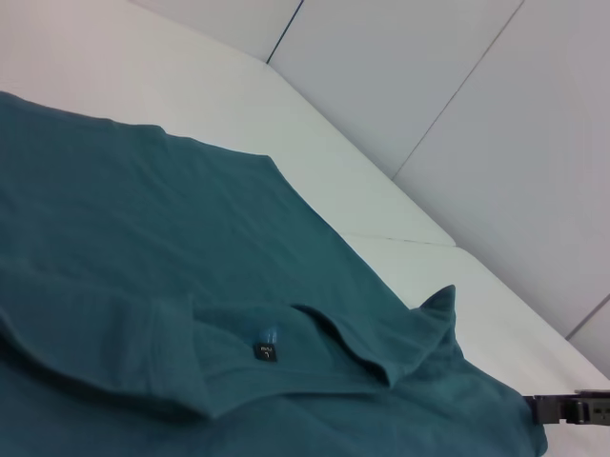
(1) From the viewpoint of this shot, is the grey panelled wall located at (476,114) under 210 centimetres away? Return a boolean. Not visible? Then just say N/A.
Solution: True.
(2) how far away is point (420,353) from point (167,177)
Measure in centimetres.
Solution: 26.4
